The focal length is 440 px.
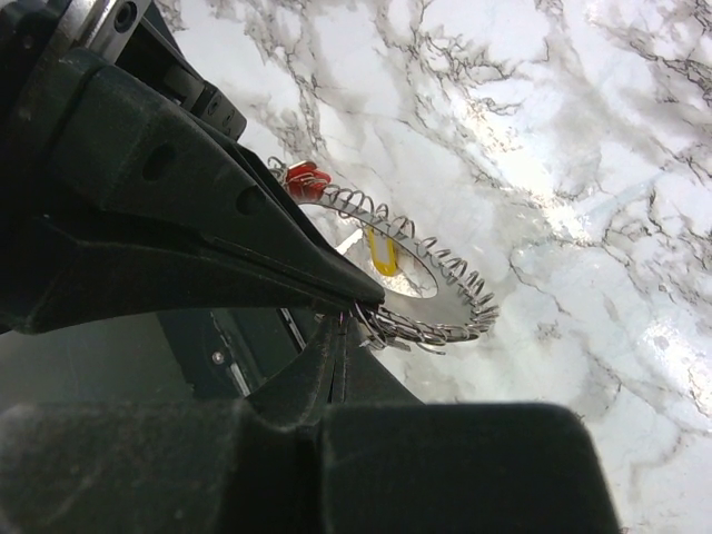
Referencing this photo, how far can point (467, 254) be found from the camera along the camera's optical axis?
32.4cm

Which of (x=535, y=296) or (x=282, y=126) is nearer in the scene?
(x=535, y=296)

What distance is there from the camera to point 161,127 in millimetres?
74

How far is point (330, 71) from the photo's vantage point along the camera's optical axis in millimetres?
383

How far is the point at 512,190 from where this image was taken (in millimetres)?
314

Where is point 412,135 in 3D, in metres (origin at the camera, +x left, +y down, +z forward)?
(-0.042, -0.107, 0.348)

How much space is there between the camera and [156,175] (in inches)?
3.15

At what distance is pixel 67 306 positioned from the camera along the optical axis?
8.0 cm

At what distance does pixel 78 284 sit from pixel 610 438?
310 mm

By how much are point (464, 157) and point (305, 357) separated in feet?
0.867

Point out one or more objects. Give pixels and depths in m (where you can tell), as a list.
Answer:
- keyring [445, 293]
- yellow-headed key [382, 254]: 0.338 m

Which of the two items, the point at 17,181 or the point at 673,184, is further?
the point at 673,184

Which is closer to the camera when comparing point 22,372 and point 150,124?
point 150,124

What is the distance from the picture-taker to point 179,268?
10.3 cm

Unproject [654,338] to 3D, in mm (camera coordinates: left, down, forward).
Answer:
(-186, 44, 272)

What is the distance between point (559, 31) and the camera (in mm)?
308

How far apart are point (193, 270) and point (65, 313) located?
31mm

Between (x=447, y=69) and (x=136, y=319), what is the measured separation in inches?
15.26
